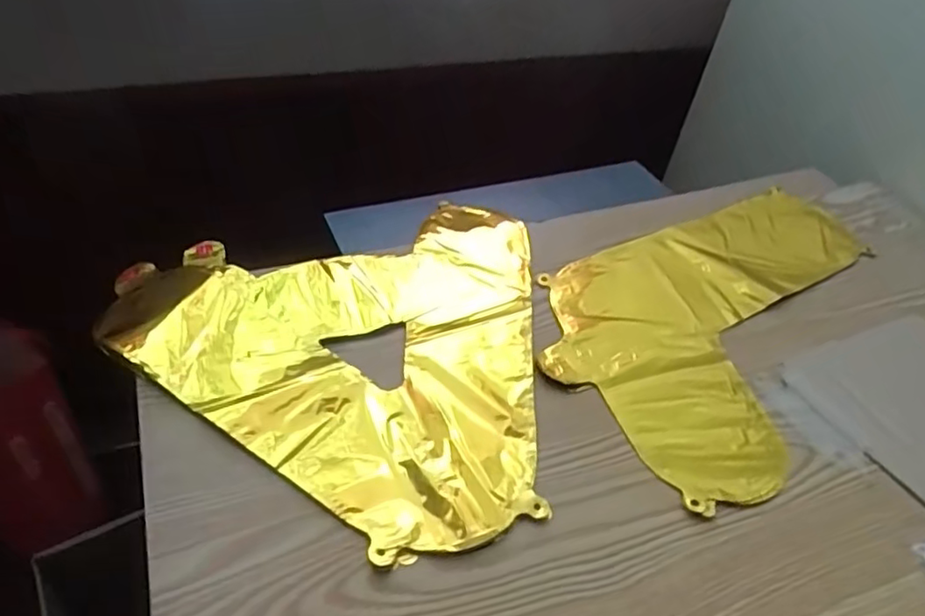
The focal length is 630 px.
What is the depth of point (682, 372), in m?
0.565
